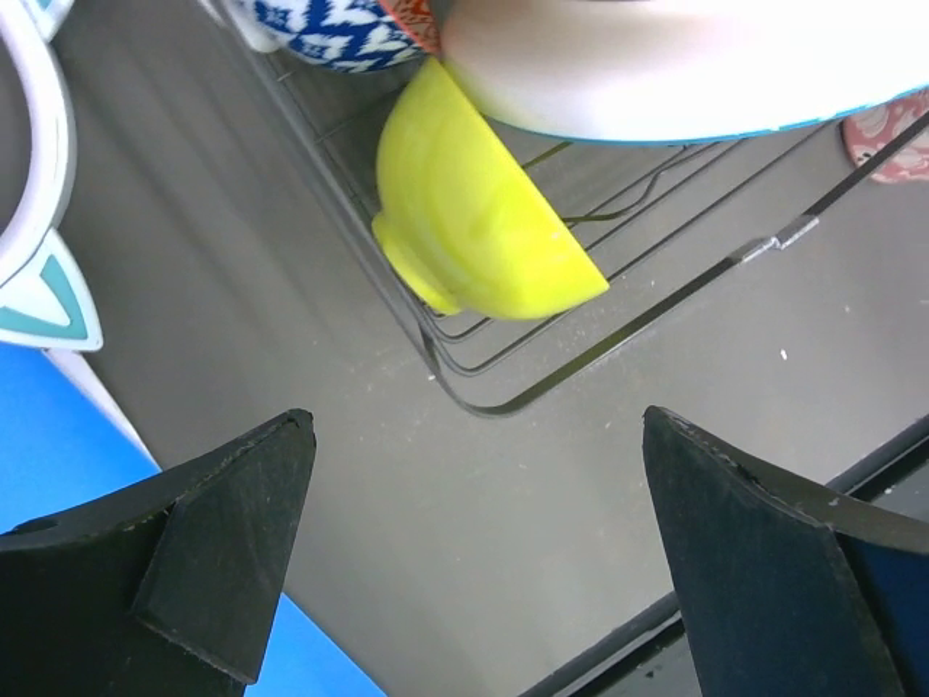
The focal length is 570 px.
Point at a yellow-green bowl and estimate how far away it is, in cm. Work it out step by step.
Location: (466, 228)
Endpoints: (386, 124), (533, 317)
Size in the image = √((533 - 386)² + (317 - 124)²) = 243 px
Physical size ≈ 8.6 cm
Distance from the camera = focal length · physical size / size in the image = 570 · 8.6 / 243 = 20.2 cm
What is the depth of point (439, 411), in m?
0.32
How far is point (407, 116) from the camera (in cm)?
19.1
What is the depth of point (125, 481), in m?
0.27
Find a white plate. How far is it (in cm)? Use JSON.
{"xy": [656, 71], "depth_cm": 14.4}
